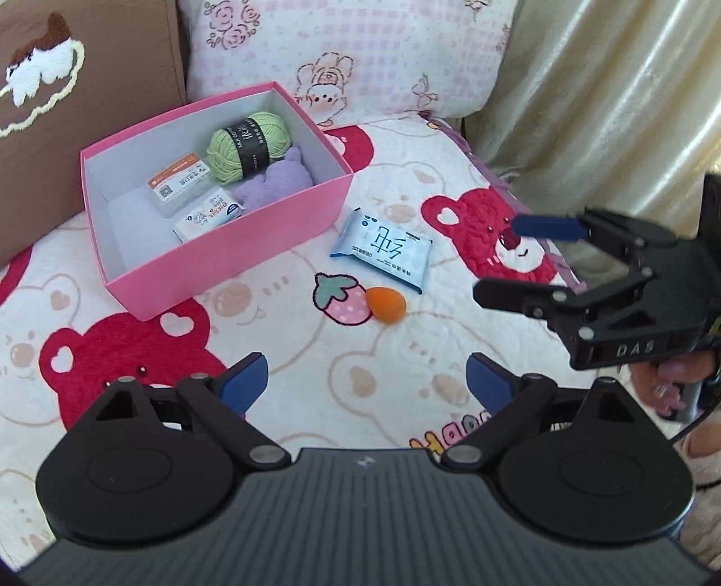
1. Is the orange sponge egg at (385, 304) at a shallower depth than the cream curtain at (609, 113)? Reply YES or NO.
YES
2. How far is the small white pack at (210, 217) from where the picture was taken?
14.9 inches
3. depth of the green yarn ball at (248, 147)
15.6 inches
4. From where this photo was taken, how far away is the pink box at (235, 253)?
13.5 inches
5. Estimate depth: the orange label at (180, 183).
15.0 inches
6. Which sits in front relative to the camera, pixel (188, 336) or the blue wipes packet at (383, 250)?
Pixel (188, 336)
